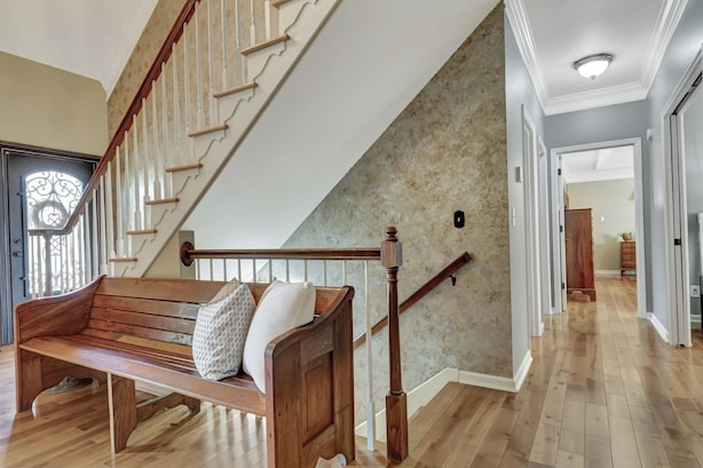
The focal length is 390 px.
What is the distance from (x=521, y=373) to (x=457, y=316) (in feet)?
1.86

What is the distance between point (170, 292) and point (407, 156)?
1847 millimetres

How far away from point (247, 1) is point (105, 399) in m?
3.21

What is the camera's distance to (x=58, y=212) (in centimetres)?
438

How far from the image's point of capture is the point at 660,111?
3618 millimetres

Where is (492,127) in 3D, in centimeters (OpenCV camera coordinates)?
(90, -68, 252)

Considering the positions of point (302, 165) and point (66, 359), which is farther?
point (302, 165)

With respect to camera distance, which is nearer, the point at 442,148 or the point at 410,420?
the point at 410,420

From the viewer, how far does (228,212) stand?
2.66m

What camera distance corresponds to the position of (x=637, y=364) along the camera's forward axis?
290 centimetres

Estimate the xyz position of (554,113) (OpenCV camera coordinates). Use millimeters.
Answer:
(2499, -1478, 4846)

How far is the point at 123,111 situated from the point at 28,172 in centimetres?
119

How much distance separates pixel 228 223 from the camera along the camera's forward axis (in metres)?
2.76

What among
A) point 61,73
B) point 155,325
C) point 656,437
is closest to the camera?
point 656,437

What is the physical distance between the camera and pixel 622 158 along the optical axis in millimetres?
7923

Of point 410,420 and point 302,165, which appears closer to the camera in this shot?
point 410,420

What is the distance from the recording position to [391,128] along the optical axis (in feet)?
9.72

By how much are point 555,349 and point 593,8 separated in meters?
2.65

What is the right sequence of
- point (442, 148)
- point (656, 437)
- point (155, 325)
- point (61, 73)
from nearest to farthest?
point (656, 437) → point (155, 325) → point (442, 148) → point (61, 73)

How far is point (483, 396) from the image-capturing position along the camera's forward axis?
2398mm

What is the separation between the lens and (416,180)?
9.41ft

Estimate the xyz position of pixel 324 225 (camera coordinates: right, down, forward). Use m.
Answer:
(-0.23, -0.07, 3.36)

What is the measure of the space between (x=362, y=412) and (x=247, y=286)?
1891 millimetres
